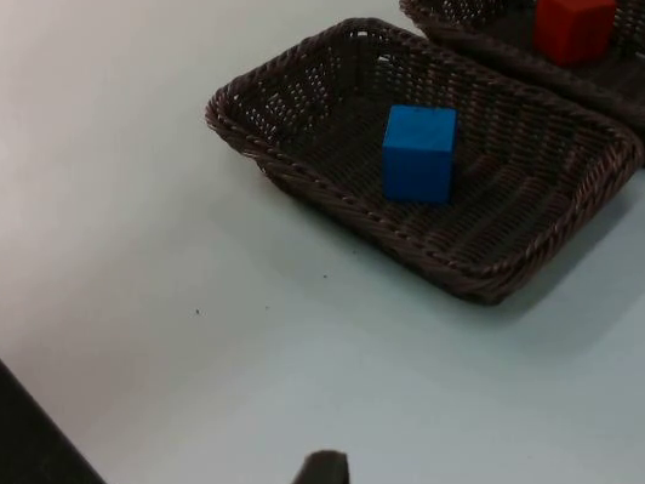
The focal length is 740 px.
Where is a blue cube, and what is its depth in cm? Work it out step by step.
Pixel: (418, 148)
Opposite edges: (415, 200), (421, 107)
Apparent size = √((421 - 415)² + (200 - 107)²) = 93 px
True size ≈ 6.8 cm
Depth = focal length · true size / apparent size = 740 · 6.8 / 93 = 54.1 cm
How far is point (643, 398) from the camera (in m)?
0.455
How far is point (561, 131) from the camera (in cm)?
55.1
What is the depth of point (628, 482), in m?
0.419
